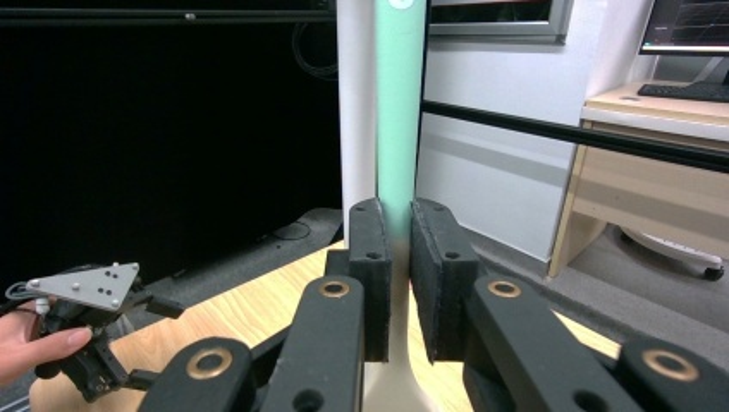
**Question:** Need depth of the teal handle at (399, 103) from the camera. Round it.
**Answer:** 9 cm

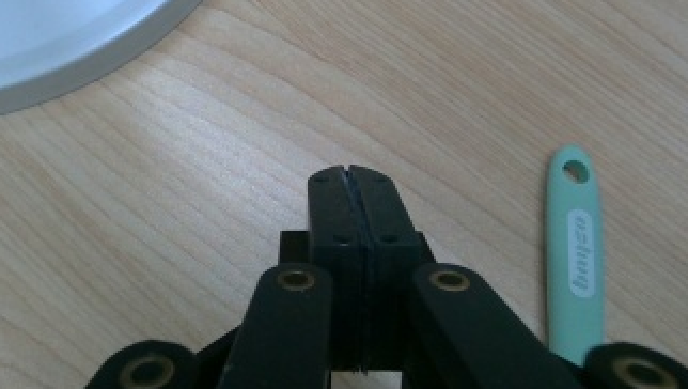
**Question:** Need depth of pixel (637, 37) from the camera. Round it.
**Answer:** 17 cm

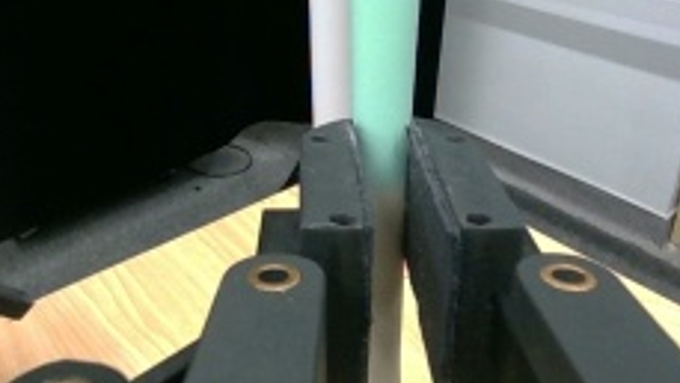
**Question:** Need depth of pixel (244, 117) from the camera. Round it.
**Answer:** 186 cm

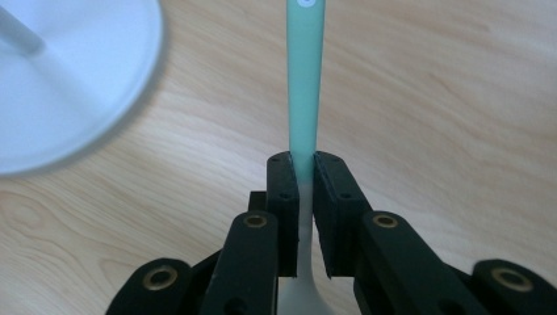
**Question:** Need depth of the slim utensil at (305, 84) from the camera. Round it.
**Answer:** 8 cm

